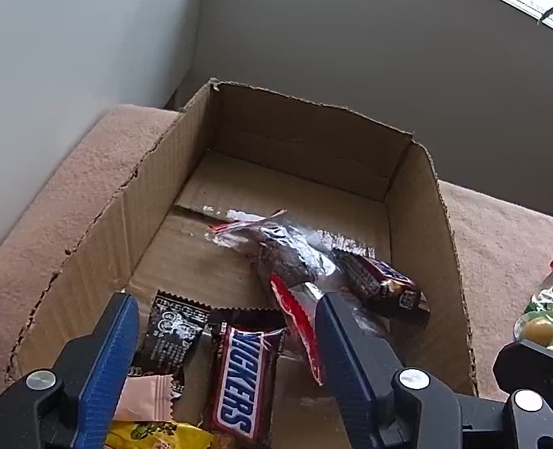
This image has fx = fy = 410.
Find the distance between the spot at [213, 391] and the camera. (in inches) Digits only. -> 6.2
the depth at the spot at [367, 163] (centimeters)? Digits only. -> 30.4
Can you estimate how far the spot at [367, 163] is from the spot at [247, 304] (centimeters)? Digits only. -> 15.1
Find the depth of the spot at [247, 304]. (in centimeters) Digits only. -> 21.8
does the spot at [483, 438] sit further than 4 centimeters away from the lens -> Yes.
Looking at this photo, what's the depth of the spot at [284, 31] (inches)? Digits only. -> 26.7
